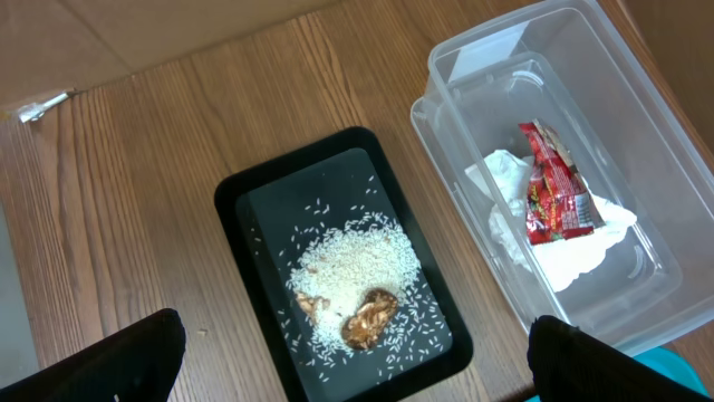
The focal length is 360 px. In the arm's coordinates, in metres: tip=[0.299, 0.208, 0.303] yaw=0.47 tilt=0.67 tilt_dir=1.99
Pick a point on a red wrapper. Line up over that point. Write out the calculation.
Red wrapper: at (561, 213)
Spot straight below the gripper: (344, 293)
Error right in the picture ≈ 0.215 m
Error up in the picture ≈ 0.080 m
Picture right, in the arm's axes = (cos(yaw), sin(yaw)) = (cos(0.47), sin(0.47)) = (0.892, 0.453)
Picture up, in the arm's axes = (-sin(yaw), cos(yaw)) = (-0.453, 0.892)
Move = error right × picture right + error up × picture up = 0.215 × (0.892, 0.453) + 0.080 × (-0.453, 0.892) = (0.156, 0.169) m
Goal = tip + move = (0.299, 0.208) + (0.156, 0.169) = (0.455, 0.377) m
Distance to move = √(0.156² + 0.169²) = 0.230 m
Already lined up (within 0.02 m)? 0.230 ≥ 0.02, so no
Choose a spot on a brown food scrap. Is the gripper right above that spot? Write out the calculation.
Brown food scrap: at (363, 328)
Spot straight below the gripper: (344, 293)
Error right in the picture ≈ 0.021 m
Error up in the picture ≈ -0.035 m
Picture right, in the arm's axes = (cos(yaw), sin(yaw)) = (cos(0.47), sin(0.47)) = (0.892, 0.453)
Picture up, in the arm's axes = (-sin(yaw), cos(yaw)) = (-0.453, 0.892)
Move = error right × picture right + error up × picture up = 0.021 × (0.892, 0.453) + (-0.035) × (-0.453, 0.892) = (0.035, -0.022) m
Goal = tip + move = (0.299, 0.208) + (0.035, -0.022) = (0.334, 0.186) m
Distance to move = √(0.035² + (-0.022)²) = 0.041 m
Lined up (within 0.02 m)? 0.041 ≥ 0.02, so no
